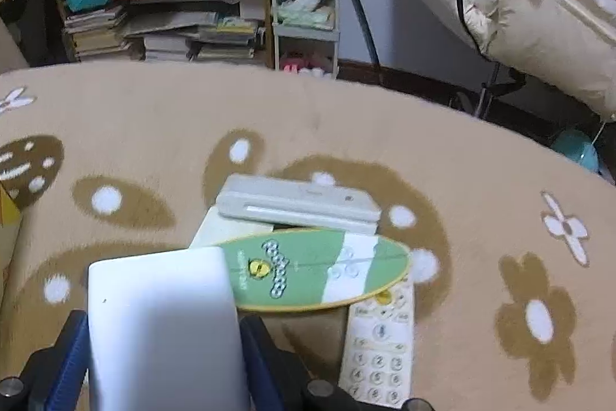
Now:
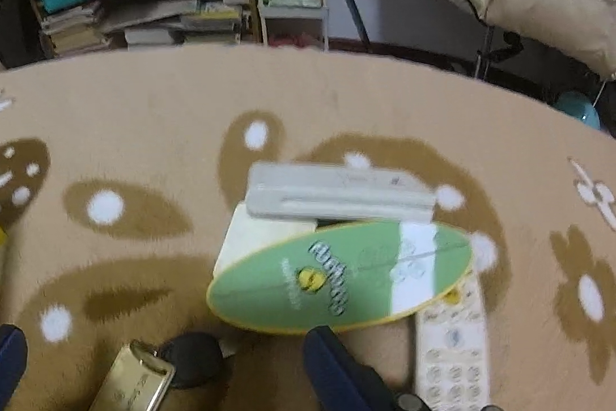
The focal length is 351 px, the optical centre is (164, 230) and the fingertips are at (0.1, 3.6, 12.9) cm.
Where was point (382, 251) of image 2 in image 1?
[324, 253]
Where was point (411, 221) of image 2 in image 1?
[355, 232]
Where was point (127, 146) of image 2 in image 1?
[130, 150]
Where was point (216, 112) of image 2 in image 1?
[210, 127]
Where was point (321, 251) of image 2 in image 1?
[271, 248]
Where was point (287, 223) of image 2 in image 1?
[249, 224]
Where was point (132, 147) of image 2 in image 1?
[134, 152]
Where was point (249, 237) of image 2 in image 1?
[216, 233]
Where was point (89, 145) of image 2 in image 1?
[98, 146]
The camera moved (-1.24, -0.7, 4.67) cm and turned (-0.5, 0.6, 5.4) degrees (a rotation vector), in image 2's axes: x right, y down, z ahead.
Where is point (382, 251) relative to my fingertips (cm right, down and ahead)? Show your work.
Same point in image 1: (324, 253)
Lens distortion: too large to triangulate
Estimated depth ≈ 14.6 cm
Right of the camera ≈ 10.6 cm
Down from the camera ≈ 1.0 cm
From the fingertips = (right, down, depth) - fingertips = (10.6, 1.0, 14.6) - (0.1, 3.6, 12.9) = (10.5, -2.6, 1.7) cm
If I closed now, would that point be between the fingertips? no
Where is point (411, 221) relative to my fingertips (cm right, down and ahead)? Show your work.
Same point in image 1: (355, 232)
Lens distortion: too large to triangulate
Estimated depth ≈ 15.1 cm
Right of the camera ≈ 13.0 cm
Down from the camera ≈ -0.5 cm
From the fingertips = (right, down, depth) - fingertips = (13.0, -0.5, 15.1) - (0.1, 3.6, 12.9) = (12.9, -4.1, 2.2) cm
If I closed now, would that point be between the fingertips? no
